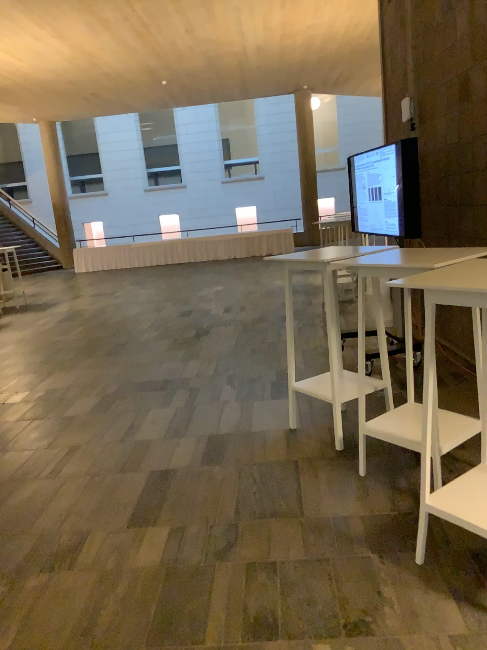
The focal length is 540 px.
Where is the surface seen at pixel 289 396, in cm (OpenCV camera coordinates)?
(31, 51, 355)

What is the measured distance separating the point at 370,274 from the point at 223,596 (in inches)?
63.9

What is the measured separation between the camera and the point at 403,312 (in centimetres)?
296

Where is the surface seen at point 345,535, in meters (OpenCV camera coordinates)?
(0.46, 0.98, 2.44)

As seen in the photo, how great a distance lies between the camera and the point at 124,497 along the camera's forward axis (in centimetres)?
297

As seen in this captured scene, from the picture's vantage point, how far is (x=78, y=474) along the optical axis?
330cm

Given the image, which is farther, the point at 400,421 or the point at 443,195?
the point at 443,195

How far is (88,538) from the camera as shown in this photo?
262 cm

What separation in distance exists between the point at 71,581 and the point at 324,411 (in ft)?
6.69

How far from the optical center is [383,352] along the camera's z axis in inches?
115

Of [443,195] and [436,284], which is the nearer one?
[436,284]

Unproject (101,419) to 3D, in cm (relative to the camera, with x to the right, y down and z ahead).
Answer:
(-110, 79, 421)

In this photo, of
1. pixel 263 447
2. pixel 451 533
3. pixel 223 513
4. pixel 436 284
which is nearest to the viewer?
pixel 436 284

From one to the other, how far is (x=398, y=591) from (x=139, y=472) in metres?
1.71

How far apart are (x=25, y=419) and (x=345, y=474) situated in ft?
8.86

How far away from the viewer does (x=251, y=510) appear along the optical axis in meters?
2.73

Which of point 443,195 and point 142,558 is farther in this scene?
point 443,195

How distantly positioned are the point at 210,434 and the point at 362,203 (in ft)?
8.54

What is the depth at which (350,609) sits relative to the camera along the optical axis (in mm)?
2008

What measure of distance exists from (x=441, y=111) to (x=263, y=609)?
3892mm

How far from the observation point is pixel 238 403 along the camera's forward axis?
4238mm

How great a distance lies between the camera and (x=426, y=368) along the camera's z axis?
2301mm

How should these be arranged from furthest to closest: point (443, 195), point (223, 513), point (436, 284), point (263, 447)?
point (443, 195) → point (263, 447) → point (223, 513) → point (436, 284)
